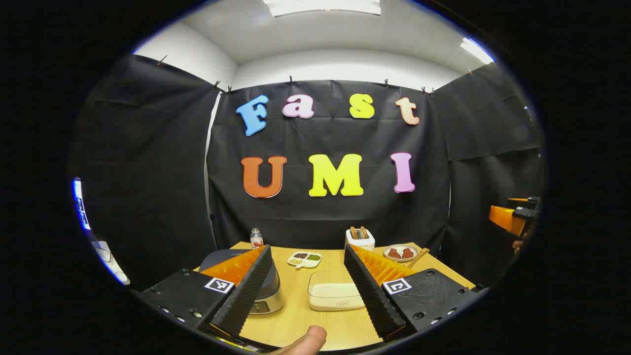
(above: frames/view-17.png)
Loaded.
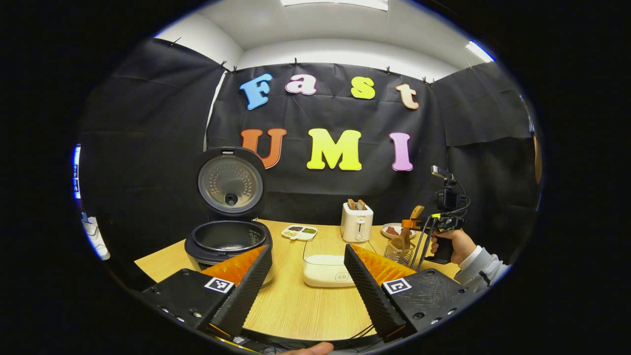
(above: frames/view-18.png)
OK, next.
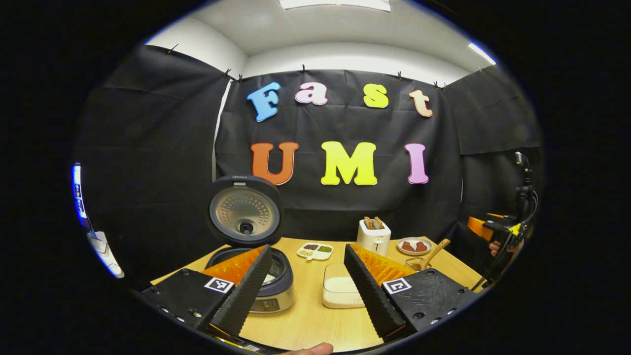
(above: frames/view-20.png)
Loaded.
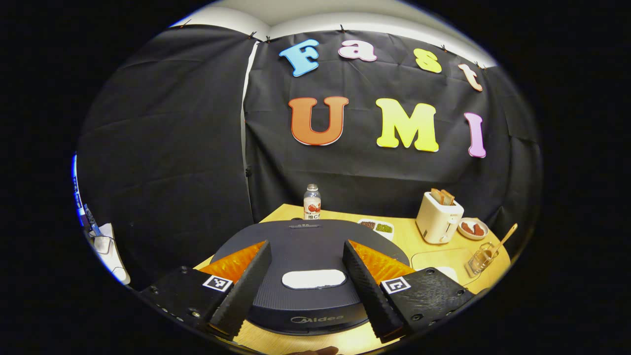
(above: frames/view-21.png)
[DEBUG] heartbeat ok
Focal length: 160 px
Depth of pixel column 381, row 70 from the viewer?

around 566 millimeters

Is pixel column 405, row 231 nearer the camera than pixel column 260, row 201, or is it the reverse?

pixel column 405, row 231

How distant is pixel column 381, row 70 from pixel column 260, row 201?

around 1074 millimeters

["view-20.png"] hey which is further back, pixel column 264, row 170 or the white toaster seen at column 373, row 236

pixel column 264, row 170

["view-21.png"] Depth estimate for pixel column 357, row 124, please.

around 675 millimeters

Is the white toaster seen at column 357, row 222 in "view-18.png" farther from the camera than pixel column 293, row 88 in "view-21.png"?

no

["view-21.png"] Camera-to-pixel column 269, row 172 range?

around 832 millimeters

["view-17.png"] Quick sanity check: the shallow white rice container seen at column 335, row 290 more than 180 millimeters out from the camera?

yes

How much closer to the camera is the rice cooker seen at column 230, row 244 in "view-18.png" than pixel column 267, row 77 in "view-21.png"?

305 millimeters

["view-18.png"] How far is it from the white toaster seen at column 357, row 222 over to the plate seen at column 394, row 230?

around 245 millimeters

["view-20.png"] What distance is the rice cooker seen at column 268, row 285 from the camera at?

around 247 millimeters

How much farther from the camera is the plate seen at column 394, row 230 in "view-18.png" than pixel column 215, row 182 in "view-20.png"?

314 millimeters

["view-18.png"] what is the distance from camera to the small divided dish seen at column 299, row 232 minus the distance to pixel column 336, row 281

around 389 millimeters

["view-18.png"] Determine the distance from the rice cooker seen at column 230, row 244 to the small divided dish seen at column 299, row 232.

around 351 millimeters

